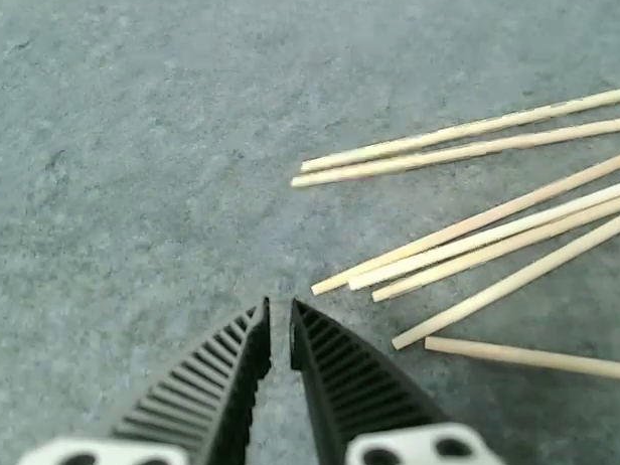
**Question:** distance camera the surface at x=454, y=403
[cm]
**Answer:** 16.7 centimetres.

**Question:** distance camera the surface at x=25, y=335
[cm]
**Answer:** 20.7 centimetres.

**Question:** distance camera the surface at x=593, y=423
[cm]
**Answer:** 15.8 centimetres.

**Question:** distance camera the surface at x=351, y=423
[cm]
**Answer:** 8.2 centimetres.

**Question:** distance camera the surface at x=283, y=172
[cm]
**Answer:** 22.9 centimetres.

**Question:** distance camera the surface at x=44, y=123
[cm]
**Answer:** 27.2 centimetres.

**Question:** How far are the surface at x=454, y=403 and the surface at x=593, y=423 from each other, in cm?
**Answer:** 4.6 centimetres.

